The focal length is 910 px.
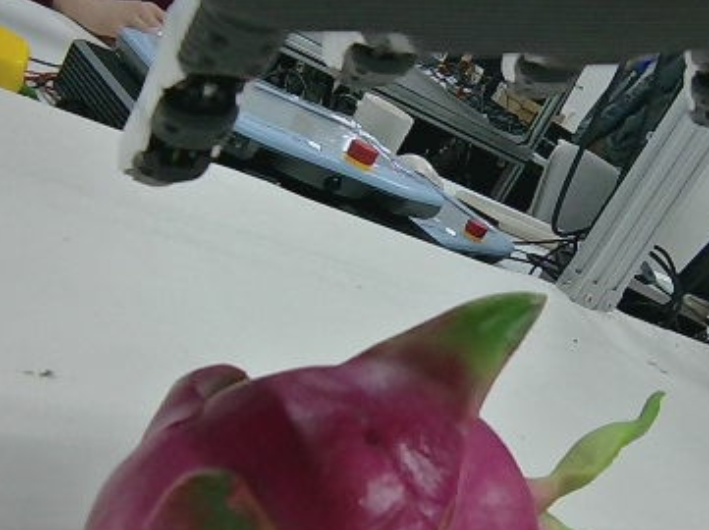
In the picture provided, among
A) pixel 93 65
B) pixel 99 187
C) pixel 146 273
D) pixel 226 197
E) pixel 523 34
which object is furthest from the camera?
pixel 93 65

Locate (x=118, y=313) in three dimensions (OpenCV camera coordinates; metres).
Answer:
(-0.100, 0.021, 0.404)

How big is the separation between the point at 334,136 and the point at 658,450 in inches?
18.45

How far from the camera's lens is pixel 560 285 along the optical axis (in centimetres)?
87.9

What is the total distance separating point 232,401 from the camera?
203 millimetres

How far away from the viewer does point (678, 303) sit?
1148 mm

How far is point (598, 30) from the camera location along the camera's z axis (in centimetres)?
9.7

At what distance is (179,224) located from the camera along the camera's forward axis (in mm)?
532

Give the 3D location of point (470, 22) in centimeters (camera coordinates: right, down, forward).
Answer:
(1.3, -2.7, 10.0)

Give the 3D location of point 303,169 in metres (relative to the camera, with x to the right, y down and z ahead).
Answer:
(-0.044, -0.083, 0.800)

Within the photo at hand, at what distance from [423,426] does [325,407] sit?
0.071ft

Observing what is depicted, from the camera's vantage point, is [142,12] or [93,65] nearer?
[93,65]

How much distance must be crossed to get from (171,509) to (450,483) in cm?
5.7

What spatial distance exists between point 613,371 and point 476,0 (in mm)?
663

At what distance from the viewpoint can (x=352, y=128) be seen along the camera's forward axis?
40.20 inches

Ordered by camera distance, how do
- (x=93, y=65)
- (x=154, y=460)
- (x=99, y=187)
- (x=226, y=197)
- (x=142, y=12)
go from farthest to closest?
1. (x=142, y=12)
2. (x=93, y=65)
3. (x=226, y=197)
4. (x=99, y=187)
5. (x=154, y=460)

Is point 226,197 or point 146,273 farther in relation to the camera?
point 226,197

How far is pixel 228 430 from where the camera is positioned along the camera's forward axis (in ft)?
0.632

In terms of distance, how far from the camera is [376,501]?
7.16 inches

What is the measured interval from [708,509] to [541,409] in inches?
4.83

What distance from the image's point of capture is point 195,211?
0.565m

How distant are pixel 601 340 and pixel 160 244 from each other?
447 mm

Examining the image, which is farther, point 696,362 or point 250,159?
point 696,362
